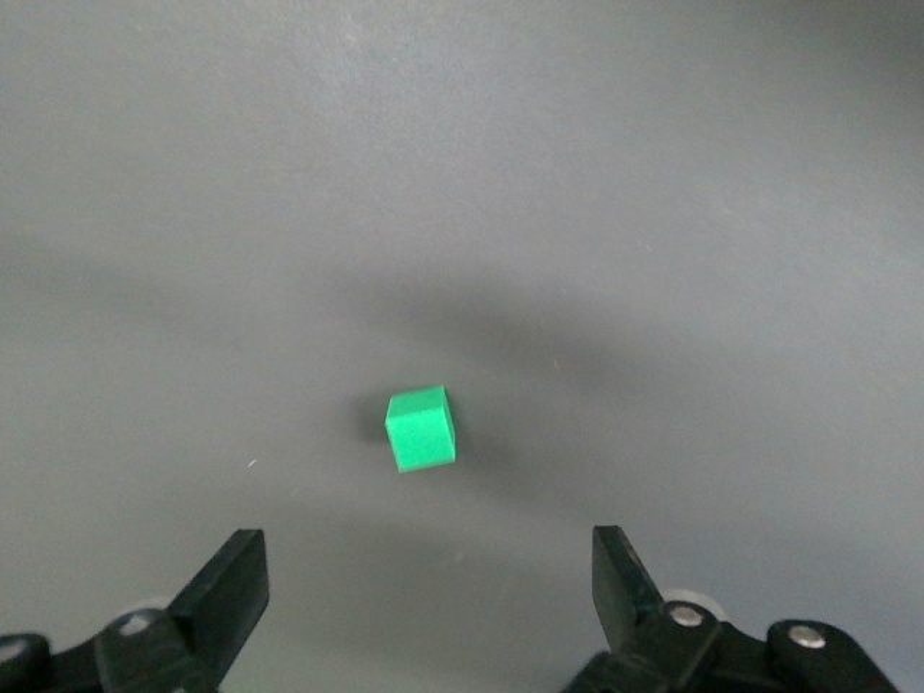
In the approach direction, what's the distance between the fingertips and the green cube?
(A) 1.4 inches
(B) 0.7 inches
(C) 3.0 inches
(D) 6.4 inches

D

lateral delta fingertips to the green cube

0.6 inches left

